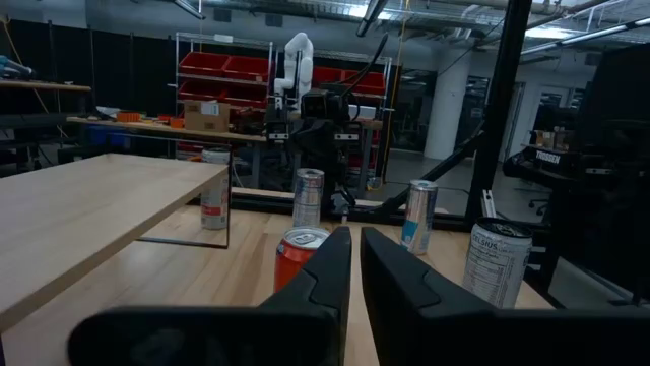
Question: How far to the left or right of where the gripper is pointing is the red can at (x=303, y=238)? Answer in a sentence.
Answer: Taken left-right from the claw, the red can at (x=303, y=238) is located 3.6cm to the left.

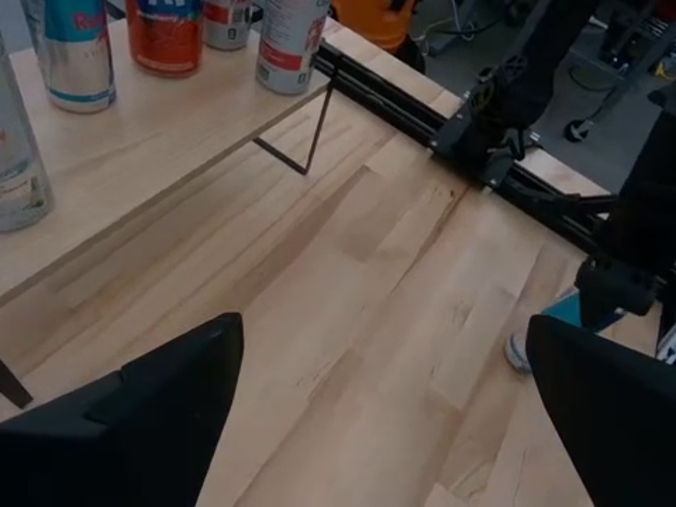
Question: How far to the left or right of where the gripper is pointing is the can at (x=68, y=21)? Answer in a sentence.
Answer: Taken left-right from the claw, the can at (x=68, y=21) is located 20.6cm to the left.

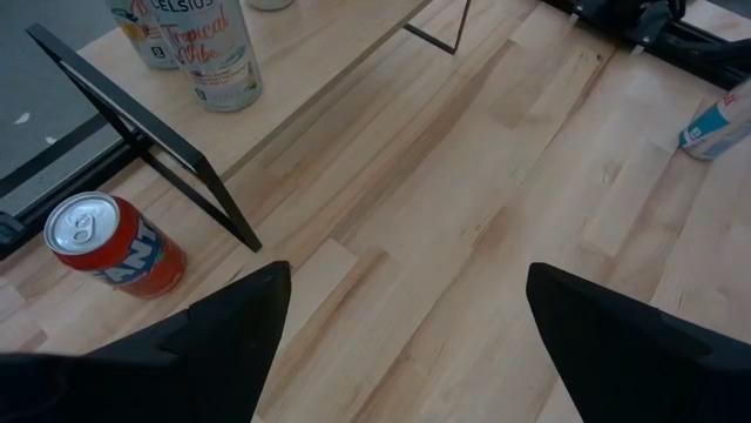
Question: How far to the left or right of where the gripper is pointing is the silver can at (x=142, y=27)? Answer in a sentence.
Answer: Taken left-right from the claw, the silver can at (x=142, y=27) is located 19.3cm to the left.

